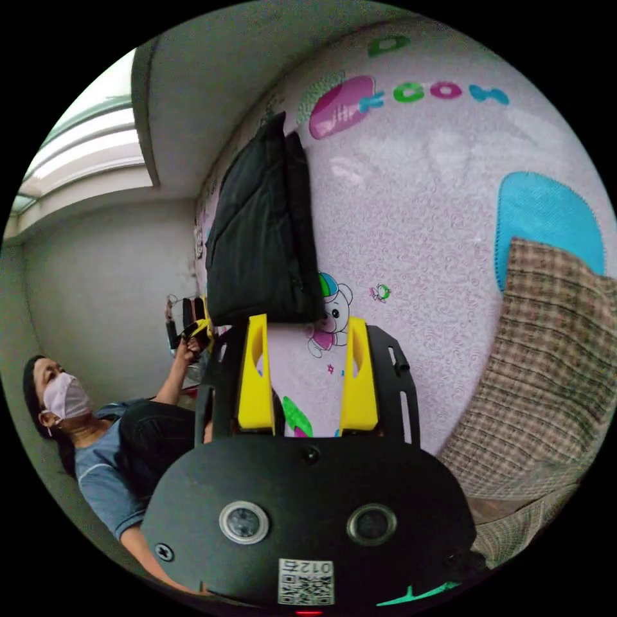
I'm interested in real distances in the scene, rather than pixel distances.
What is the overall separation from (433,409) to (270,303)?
261 millimetres

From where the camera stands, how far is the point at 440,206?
0.122m

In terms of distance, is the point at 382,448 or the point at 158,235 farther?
the point at 158,235

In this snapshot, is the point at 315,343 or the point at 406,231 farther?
the point at 315,343

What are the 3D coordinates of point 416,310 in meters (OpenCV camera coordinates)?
(0.111, -0.003, 0.169)

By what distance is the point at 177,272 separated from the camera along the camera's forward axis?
1.551m

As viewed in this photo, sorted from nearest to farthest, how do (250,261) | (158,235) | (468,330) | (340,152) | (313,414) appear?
(468,330), (340,152), (250,261), (313,414), (158,235)

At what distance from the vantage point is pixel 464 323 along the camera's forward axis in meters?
0.129

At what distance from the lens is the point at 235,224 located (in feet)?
0.933

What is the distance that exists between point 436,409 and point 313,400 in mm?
254

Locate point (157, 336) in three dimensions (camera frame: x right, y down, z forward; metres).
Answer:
(-1.718, 0.252, 1.592)

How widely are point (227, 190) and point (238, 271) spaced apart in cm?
17.7

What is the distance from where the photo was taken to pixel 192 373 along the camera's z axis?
141.7 cm

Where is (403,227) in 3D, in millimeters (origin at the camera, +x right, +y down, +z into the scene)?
(95, -88, 158)

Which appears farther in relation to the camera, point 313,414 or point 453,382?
point 313,414

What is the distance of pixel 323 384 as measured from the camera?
1.059 ft

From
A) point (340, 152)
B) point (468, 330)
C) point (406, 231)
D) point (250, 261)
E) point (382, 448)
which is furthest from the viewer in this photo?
point (250, 261)

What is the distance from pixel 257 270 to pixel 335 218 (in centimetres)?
13.7

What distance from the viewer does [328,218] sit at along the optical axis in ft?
0.769

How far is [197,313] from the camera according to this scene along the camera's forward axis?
104.6 cm

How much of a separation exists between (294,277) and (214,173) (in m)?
1.124

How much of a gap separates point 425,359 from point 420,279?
0.086 metres

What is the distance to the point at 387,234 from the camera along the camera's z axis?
174 mm
